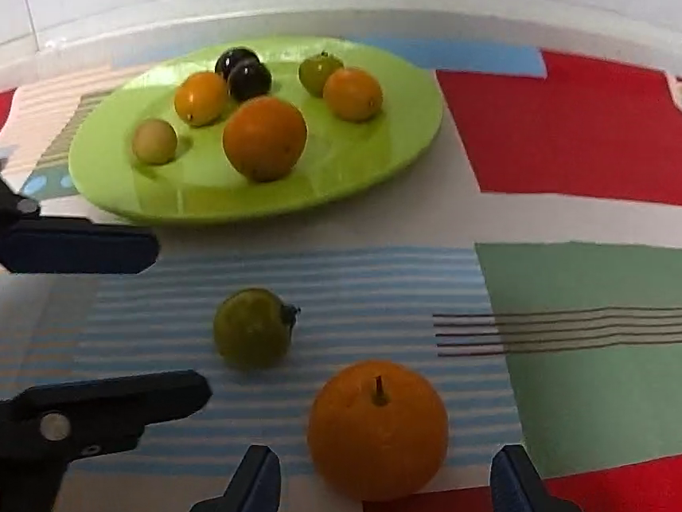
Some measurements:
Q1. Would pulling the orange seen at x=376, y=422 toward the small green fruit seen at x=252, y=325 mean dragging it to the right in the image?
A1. no

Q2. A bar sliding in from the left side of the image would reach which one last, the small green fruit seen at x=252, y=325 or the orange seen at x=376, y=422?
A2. the orange

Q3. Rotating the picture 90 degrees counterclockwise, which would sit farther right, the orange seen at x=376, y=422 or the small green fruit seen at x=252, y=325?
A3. the orange

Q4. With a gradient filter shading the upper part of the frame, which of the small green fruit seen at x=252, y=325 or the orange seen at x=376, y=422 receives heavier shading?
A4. the small green fruit

